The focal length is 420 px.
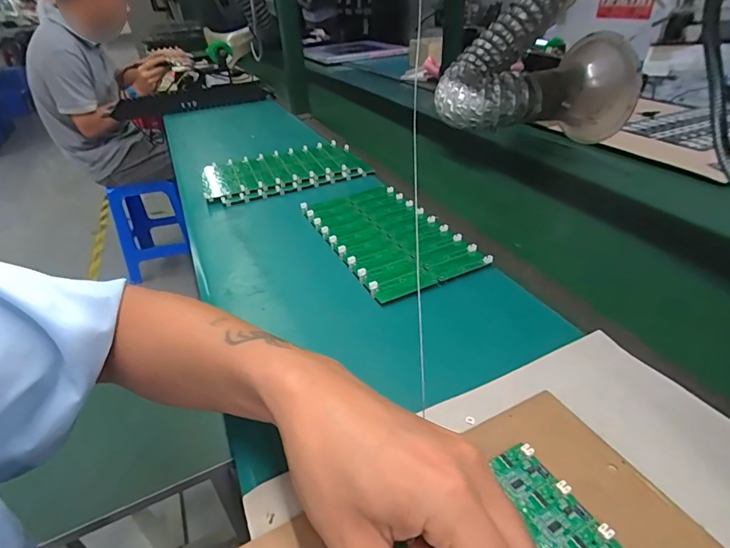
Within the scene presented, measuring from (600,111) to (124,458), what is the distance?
0.91m

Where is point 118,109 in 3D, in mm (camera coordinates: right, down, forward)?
(-676, -452, 1157)

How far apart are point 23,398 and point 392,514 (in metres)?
0.27

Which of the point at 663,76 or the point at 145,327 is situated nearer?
the point at 145,327

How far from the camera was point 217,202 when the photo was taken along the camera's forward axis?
64.2cm

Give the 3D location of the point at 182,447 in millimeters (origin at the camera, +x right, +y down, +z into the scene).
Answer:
(-263, 250, 608)

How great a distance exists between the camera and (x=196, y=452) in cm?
60.2

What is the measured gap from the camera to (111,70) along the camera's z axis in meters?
1.60

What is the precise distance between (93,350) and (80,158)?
5.218ft

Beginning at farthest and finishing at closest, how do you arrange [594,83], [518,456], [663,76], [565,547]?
1. [663,76]
2. [594,83]
3. [518,456]
4. [565,547]

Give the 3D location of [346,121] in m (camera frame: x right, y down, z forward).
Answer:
(-0.055, -0.447, 1.236)

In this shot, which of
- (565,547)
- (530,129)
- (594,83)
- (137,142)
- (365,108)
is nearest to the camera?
(565,547)

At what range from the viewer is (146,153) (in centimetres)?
159.3

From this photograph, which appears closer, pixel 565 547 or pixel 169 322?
pixel 565 547

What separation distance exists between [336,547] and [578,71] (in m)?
0.76

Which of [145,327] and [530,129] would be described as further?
[530,129]

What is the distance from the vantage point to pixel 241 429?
302 mm

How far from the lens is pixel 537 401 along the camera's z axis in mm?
314

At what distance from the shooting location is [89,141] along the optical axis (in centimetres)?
150.7

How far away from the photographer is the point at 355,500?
0.575ft

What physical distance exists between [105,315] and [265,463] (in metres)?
0.15

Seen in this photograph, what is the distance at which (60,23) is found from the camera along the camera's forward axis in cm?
134.8

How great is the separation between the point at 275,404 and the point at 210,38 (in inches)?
63.12
